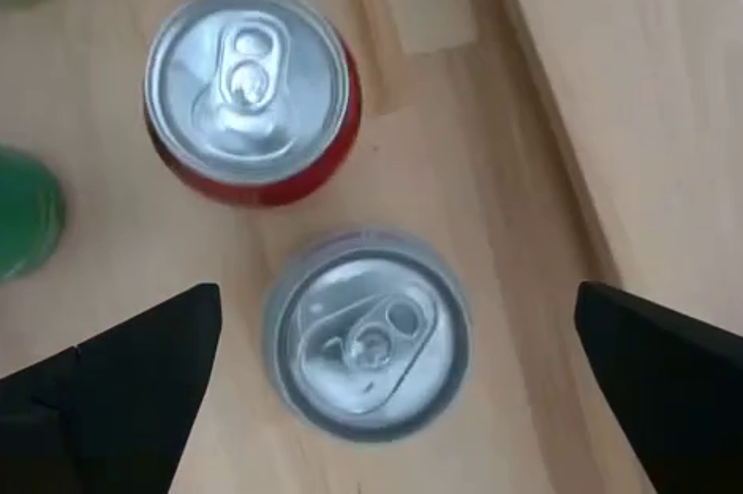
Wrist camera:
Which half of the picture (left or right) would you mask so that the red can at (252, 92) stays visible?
right
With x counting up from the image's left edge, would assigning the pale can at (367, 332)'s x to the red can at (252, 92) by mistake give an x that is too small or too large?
too large
